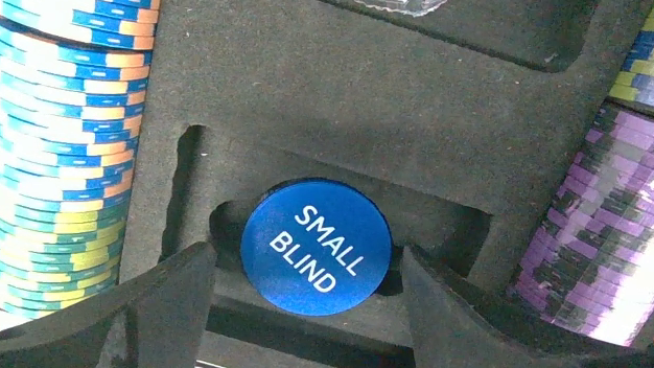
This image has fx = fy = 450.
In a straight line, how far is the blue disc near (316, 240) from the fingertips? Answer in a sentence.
The distance separating the blue disc near (316, 240) from the fingertips is 0.006 m.
